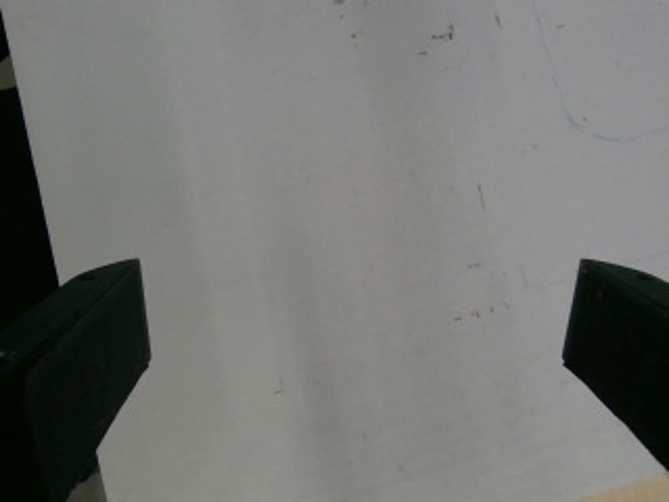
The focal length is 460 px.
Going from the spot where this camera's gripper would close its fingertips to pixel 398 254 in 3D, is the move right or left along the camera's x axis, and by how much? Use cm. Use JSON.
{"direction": "right", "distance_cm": 3.2}

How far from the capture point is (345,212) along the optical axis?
25.7 centimetres

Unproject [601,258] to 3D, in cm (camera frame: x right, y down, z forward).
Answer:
(15.7, 0.4, 27.4)

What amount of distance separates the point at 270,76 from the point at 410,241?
123 mm

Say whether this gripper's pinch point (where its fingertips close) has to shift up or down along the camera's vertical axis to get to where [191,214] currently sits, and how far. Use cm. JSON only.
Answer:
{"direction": "up", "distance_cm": 2.6}

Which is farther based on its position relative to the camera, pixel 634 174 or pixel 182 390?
pixel 634 174

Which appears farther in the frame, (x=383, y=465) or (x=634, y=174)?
(x=634, y=174)

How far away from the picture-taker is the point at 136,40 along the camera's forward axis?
247mm

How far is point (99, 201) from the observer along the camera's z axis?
0.241 m

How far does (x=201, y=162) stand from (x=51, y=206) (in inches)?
3.30

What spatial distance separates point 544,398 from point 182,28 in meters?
0.294

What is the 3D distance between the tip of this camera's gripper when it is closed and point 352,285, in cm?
14.3

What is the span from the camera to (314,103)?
25.7cm

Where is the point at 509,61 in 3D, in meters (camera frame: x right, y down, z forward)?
(0.103, -0.112, 0.273)

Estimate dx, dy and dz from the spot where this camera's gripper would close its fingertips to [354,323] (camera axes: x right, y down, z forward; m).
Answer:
(0.007, 0.034, 0.142)

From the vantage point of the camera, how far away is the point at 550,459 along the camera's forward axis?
26.4 centimetres

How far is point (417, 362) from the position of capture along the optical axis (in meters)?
0.258

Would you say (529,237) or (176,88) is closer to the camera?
(176,88)

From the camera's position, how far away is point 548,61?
276mm

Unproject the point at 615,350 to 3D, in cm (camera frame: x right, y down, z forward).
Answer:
(5.1, 1.8, 8.4)

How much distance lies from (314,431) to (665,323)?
20.7 cm

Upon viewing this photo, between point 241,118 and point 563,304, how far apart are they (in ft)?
0.701

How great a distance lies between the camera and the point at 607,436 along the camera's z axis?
0.883 feet

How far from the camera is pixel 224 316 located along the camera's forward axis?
0.807 feet

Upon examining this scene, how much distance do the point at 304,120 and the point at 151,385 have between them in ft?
0.551
